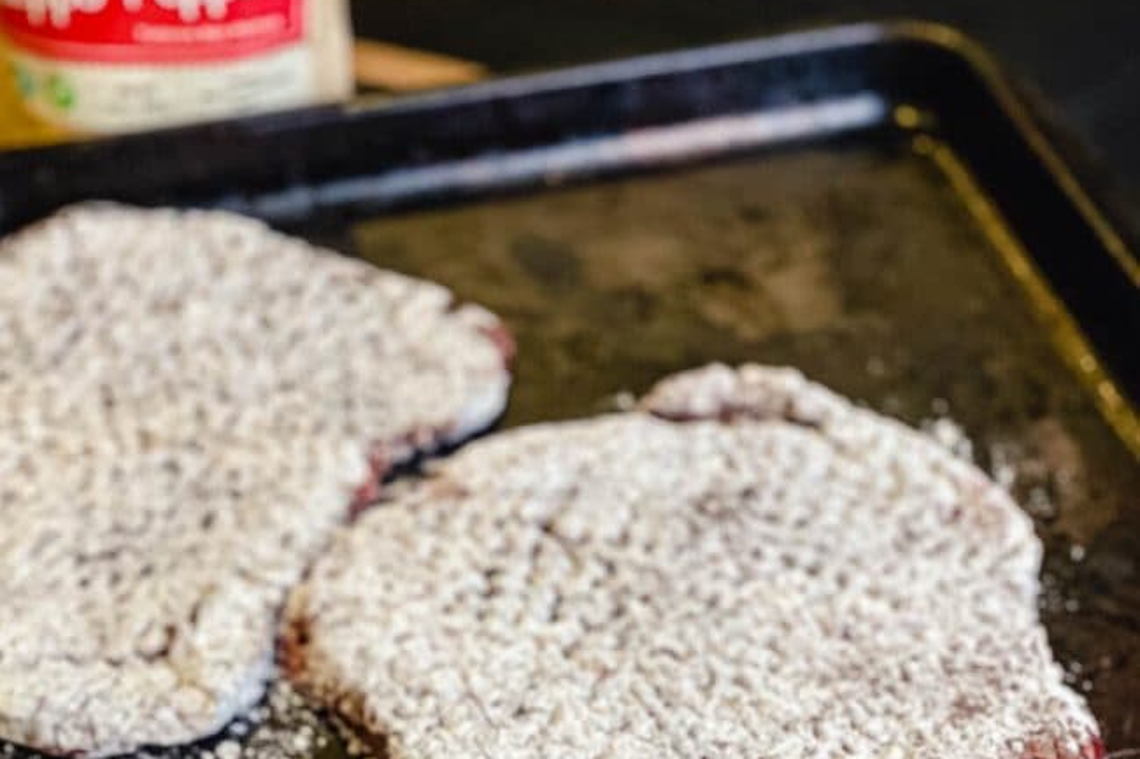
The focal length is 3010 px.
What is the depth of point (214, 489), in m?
0.571
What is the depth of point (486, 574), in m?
0.553
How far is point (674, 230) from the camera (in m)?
0.647
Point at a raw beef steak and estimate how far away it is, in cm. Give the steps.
Position in the image: (693, 638)
Edge pixels: (285, 638), (1039, 630)
Apparent size = sqrt((1039 - 285)^2 + (638 - 630)^2) = 754 px
Physical size ≈ 13.5 cm
Distance from the camera = focal length * physical size / apparent size = 3010 * 13.5 / 754 = 53.9 cm
